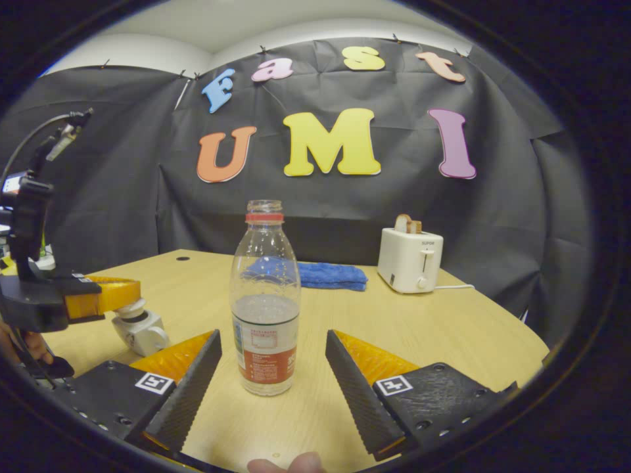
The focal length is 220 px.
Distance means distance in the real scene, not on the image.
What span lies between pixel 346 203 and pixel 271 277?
655 millimetres

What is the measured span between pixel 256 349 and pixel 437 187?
2.577 ft

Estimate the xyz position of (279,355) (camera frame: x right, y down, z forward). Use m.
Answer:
(-0.027, 0.116, 0.160)

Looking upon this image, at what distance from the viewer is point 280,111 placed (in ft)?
2.621

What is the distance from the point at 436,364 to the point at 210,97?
4.678 ft

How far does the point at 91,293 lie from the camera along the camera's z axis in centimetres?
11.4

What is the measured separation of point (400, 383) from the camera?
0.068 metres

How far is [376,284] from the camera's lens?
1.891 feet

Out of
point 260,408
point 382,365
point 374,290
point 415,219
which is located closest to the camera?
point 382,365

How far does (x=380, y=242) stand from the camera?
756mm

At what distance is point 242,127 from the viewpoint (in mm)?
849

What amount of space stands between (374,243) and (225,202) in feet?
2.111

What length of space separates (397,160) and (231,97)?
0.882m

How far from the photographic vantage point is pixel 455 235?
0.681 meters

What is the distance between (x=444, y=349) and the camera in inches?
9.88

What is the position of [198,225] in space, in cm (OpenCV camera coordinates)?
(-53.1, -6.9, 89.4)

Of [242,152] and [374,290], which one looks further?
[242,152]

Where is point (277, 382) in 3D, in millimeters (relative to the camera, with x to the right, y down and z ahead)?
(-29, 161, 163)

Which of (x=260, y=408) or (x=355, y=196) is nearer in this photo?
(x=260, y=408)

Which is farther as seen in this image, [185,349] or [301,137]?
[301,137]

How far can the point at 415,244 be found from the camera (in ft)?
1.600

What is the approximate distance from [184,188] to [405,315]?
1062 mm

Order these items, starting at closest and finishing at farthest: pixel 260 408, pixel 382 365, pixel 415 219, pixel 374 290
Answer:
pixel 382 365, pixel 260 408, pixel 374 290, pixel 415 219
